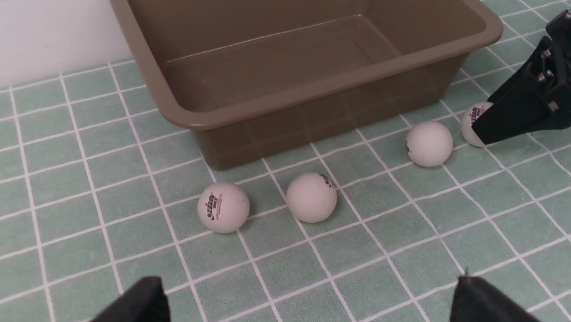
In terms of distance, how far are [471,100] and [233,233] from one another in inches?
11.09

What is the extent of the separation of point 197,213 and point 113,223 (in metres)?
0.066

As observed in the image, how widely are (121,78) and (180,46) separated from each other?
6.8 cm

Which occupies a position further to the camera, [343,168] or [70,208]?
[343,168]

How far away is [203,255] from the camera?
429 mm

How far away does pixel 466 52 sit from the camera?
47.3cm

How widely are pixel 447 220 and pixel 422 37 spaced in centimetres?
20.8

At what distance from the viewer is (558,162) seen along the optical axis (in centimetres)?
50.5

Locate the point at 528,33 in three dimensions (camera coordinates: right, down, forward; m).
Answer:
(0.278, -0.146, 0.650)

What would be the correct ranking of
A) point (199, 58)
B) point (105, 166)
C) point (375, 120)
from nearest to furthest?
point (105, 166)
point (375, 120)
point (199, 58)

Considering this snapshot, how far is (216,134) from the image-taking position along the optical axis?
1.417 feet

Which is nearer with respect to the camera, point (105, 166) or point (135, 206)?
point (135, 206)

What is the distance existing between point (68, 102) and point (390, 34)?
33.9 centimetres

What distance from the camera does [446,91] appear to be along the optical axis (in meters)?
0.572

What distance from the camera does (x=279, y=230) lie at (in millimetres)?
446

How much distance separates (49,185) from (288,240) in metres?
0.206

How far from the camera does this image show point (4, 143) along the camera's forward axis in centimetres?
50.9

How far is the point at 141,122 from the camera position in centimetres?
53.2

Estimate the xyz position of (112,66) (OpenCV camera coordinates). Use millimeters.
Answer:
(-178, -97, 589)

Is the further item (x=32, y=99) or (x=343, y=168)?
(x=32, y=99)

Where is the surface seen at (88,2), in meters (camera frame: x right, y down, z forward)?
(-0.186, -0.150, 0.547)

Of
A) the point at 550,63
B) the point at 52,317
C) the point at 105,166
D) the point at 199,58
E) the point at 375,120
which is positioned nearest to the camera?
the point at 52,317

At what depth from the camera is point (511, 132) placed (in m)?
0.464
